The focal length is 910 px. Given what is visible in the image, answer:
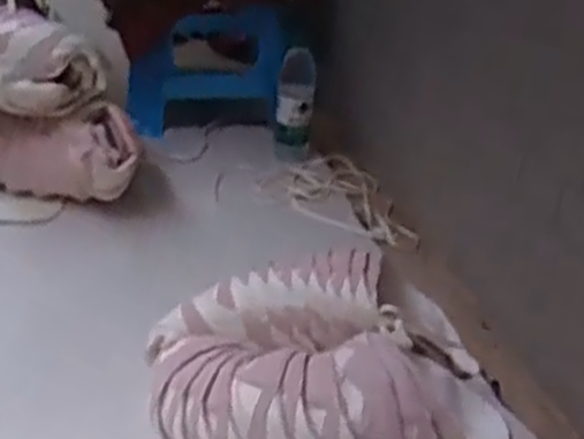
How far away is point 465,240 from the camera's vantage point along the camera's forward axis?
4.223 ft

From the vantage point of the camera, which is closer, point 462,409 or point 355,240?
point 462,409

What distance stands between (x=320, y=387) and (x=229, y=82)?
96.4 centimetres

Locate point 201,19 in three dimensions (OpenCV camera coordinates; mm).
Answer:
(-203, -449, 2043)

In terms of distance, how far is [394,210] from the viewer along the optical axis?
158.2 cm

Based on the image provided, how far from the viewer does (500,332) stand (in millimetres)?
1208

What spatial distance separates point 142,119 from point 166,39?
0.541 feet

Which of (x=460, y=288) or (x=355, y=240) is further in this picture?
(x=355, y=240)

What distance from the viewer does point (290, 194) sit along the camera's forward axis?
5.217ft

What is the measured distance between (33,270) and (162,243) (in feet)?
0.681

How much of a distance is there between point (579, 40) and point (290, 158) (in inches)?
34.16

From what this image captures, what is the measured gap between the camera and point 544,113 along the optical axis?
1.025 m

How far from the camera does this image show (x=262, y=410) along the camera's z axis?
887 mm

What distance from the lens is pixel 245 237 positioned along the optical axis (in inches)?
60.51

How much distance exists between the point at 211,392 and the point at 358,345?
0.155 metres

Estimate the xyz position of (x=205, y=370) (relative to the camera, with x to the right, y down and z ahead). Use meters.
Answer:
(-0.087, 0.153, 0.945)

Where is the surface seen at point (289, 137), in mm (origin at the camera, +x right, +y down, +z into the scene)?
(-4, -153, 1706)

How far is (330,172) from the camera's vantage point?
1.649 metres

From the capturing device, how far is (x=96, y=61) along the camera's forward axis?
55.52 inches

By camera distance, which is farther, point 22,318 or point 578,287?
point 22,318

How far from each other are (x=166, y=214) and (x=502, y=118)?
644 millimetres

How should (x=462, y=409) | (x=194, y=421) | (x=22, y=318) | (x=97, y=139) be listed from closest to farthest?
(x=194, y=421)
(x=462, y=409)
(x=22, y=318)
(x=97, y=139)

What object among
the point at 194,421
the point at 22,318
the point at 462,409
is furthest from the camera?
the point at 22,318
